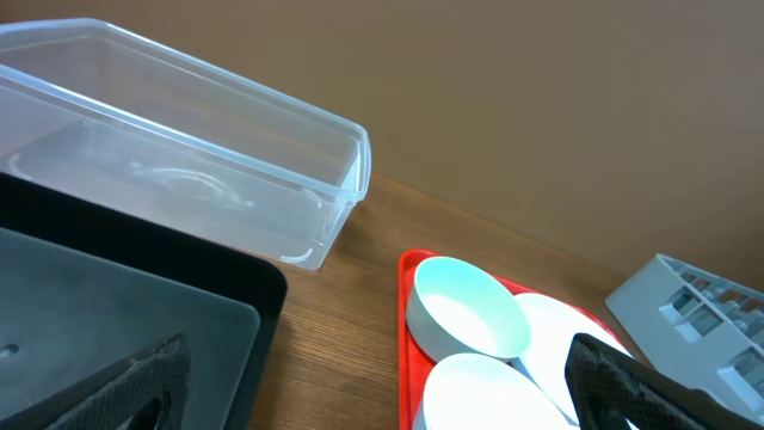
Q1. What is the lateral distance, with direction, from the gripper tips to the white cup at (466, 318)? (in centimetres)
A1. Right: 8.5 centimetres.

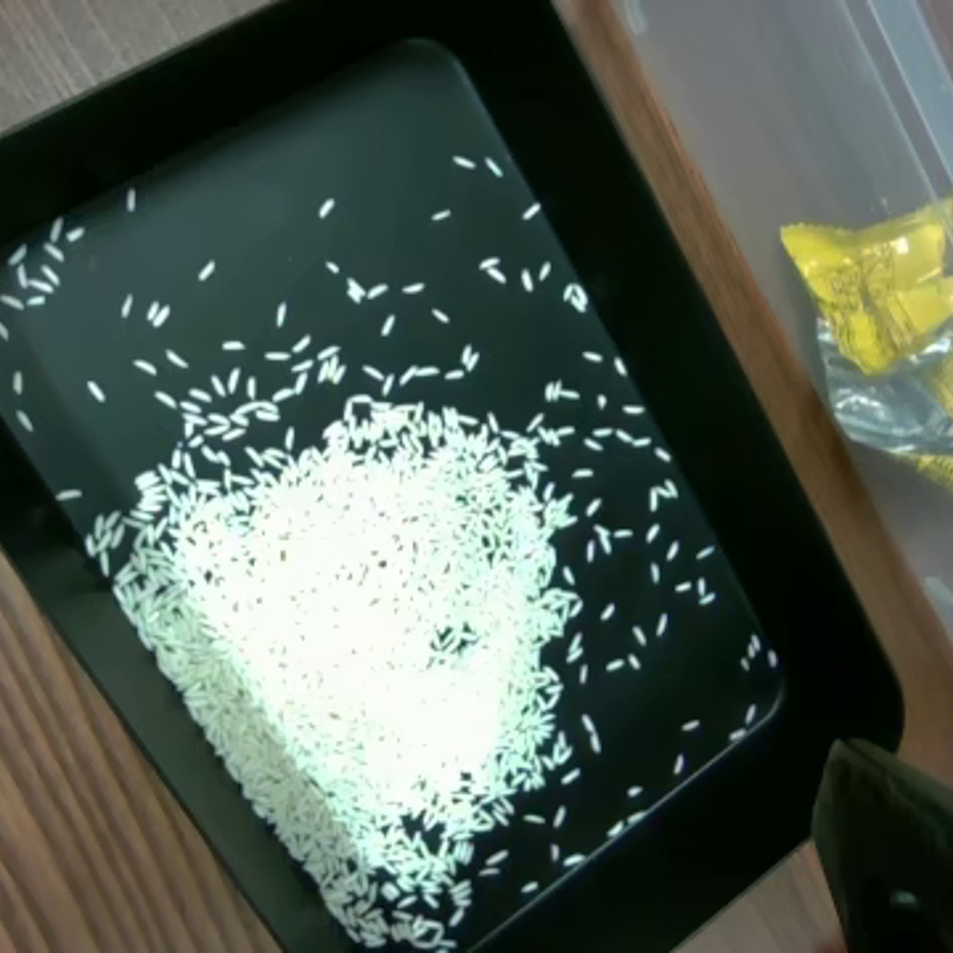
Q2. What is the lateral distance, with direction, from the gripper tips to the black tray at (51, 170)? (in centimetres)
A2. Left: 8.7 centimetres.

